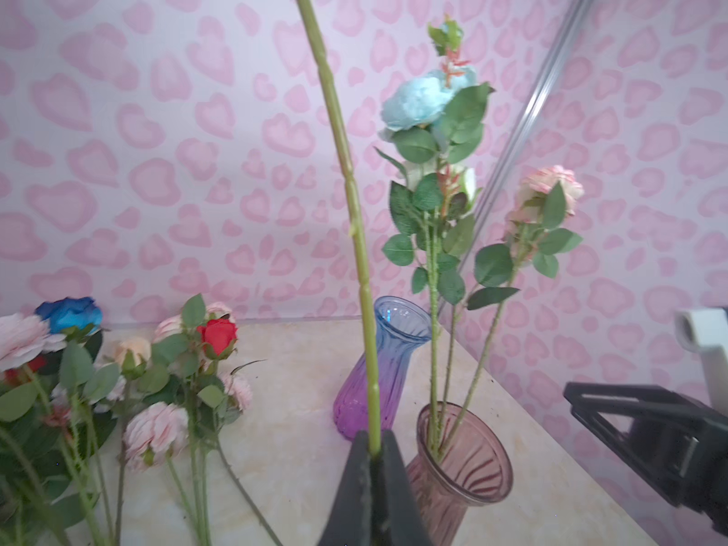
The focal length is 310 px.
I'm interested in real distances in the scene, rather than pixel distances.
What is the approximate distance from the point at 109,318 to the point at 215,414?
0.971 ft

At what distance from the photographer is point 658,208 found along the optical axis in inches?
23.97

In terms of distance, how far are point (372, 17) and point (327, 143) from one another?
0.217 meters

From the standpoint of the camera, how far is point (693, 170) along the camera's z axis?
1.874 feet

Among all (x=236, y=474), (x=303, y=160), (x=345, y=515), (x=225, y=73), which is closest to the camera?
(x=345, y=515)

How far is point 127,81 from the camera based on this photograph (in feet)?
1.422

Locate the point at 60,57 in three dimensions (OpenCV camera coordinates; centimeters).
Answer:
(-38.0, -25.3, 39.4)

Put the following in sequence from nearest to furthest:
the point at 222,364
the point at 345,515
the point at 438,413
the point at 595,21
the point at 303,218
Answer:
the point at 345,515 → the point at 438,413 → the point at 222,364 → the point at 303,218 → the point at 595,21

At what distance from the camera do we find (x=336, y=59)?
552 mm

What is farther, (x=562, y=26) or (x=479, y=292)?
(x=562, y=26)

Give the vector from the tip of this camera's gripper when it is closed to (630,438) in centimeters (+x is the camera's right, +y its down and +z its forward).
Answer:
(21.6, 7.5, 14.9)

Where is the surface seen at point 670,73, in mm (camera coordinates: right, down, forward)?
(619, -375, 598)

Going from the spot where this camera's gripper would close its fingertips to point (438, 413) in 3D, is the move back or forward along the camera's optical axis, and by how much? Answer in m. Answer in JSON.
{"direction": "forward", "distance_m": 0.233}

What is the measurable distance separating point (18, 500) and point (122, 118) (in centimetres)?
43.7

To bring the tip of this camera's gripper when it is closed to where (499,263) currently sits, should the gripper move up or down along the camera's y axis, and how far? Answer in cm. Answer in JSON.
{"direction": "up", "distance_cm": 6.1}

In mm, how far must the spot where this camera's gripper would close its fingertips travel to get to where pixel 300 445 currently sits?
435

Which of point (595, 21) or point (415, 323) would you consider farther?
point (595, 21)

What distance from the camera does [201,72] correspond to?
469 millimetres

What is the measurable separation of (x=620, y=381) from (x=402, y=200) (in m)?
0.690

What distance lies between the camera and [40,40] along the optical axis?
38.0cm

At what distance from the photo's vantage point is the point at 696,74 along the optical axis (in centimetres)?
56.9

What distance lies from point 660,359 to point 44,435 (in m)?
0.974

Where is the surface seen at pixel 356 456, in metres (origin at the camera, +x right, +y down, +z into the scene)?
(-0.002, 0.045, 0.081)

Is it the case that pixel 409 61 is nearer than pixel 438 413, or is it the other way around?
pixel 438 413

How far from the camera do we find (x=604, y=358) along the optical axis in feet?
2.212

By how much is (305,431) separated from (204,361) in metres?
0.191

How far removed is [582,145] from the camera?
72.2 cm
